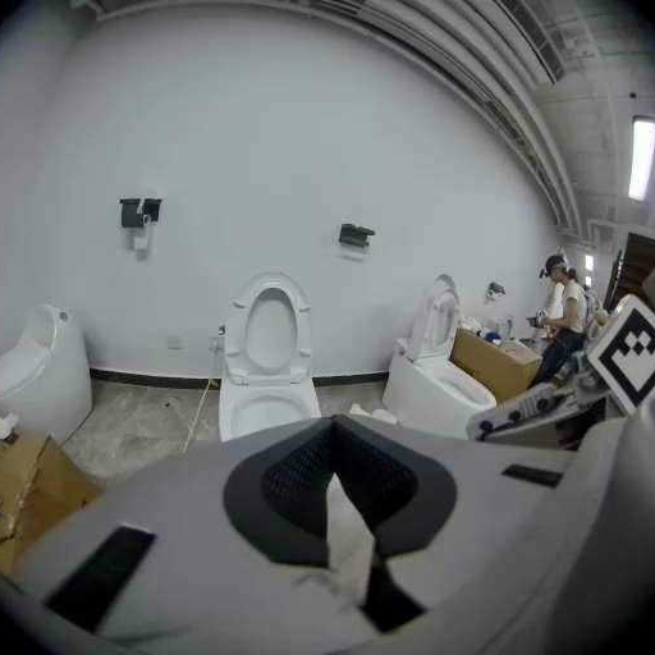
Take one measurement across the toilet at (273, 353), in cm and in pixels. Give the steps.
Physical size ~ 34.1 cm
Endpoints: (225, 358), (311, 350)
Size in the image = sqrt((311 - 225)**2 + (358 - 350)**2) = 86 px
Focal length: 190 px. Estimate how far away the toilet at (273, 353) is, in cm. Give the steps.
Depth = focal length * physical size / size in the image = 190 * 34.1 / 86 = 75.3 cm
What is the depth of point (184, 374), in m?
1.018
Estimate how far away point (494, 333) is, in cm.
108.0
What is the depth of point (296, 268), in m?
1.002
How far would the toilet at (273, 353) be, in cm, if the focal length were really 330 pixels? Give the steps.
Depth = focal length * physical size / size in the image = 330 * 34.1 / 86 = 130.8 cm
